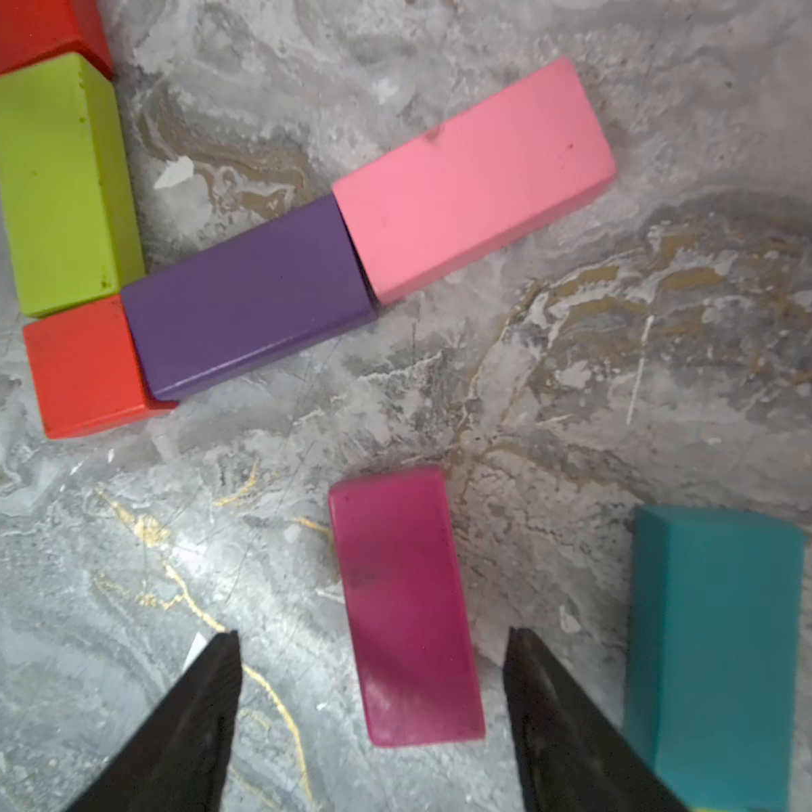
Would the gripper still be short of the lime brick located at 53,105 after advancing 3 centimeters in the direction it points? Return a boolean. true
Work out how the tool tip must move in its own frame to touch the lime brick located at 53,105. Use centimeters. Shift 8.6 centimeters to the left, 9.9 centimeters up and 7.4 centimeters forward.
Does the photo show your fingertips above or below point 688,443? In the photo, the fingertips are below point 688,443.
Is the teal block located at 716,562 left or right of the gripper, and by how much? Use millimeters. I'd say 74 millimeters to the right.
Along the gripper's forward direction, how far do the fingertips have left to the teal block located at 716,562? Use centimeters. Approximately 1.2 centimeters.
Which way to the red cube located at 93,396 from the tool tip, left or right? I'd say left.
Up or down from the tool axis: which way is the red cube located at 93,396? To aim directly at the red cube located at 93,396, the end effector must shift, in its own frame, up.
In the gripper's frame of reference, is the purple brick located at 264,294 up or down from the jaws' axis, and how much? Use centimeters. It's 6.0 centimeters up in the gripper's frame.
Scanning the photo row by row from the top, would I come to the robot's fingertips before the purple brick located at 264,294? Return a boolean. False.
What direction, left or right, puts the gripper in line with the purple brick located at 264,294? Left!
